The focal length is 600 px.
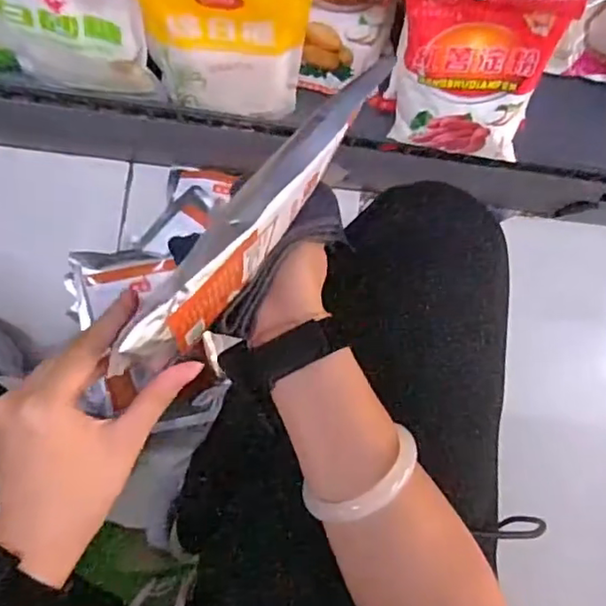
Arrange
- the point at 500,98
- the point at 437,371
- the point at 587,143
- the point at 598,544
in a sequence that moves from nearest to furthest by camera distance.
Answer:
1. the point at 437,371
2. the point at 500,98
3. the point at 587,143
4. the point at 598,544

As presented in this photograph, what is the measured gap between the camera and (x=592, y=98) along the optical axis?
0.664 meters

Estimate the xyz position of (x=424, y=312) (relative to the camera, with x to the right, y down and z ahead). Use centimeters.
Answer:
(9.4, 0.7, 45.7)

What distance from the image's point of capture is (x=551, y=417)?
36.08 inches

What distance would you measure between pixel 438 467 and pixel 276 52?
0.362 metres

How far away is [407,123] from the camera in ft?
1.951

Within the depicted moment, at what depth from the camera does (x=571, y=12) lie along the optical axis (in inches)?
18.24

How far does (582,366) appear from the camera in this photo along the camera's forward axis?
889 mm

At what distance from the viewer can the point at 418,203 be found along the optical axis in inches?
17.71

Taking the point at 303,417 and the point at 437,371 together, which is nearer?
the point at 303,417

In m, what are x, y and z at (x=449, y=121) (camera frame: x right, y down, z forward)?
(0.140, -0.172, 0.564)

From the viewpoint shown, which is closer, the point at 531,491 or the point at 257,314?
the point at 257,314

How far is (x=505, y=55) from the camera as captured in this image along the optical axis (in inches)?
19.83

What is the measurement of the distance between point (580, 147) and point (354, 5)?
31.2cm

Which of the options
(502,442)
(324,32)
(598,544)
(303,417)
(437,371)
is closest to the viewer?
(303,417)

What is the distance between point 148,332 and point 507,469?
2.686 feet

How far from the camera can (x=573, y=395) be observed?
2.946ft

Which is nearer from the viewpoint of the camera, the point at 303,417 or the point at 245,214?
the point at 245,214

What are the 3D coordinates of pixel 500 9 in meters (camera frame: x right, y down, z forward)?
(0.161, -0.240, 0.481)

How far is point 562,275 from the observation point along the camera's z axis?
0.908m

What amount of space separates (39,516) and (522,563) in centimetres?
80.9

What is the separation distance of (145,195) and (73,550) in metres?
0.566

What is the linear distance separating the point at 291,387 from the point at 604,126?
52.4 cm
